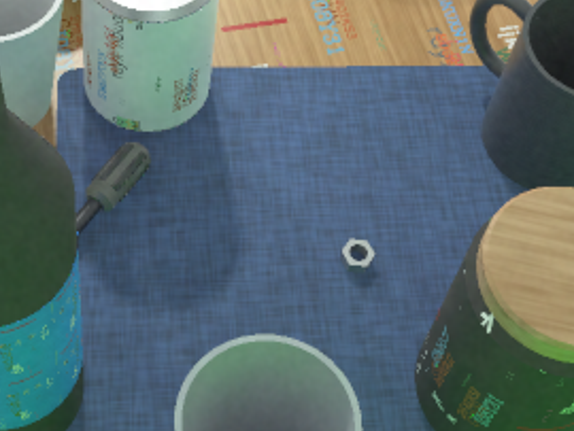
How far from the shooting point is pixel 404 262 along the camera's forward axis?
71.4 centimetres

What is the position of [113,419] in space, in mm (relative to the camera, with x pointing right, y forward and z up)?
(-87, 650, -102)

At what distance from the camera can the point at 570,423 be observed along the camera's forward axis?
61.0 cm

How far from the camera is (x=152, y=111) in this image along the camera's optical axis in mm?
714

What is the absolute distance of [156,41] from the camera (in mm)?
659

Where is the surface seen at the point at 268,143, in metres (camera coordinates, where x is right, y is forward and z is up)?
(-0.011, 0.743, 0.042)

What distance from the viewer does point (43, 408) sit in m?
0.60

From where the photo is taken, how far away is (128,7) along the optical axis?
64.3 cm

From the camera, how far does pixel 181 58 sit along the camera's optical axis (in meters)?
0.68

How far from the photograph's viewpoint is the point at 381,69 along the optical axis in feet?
2.56

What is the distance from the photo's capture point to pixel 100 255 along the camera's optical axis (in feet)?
2.28
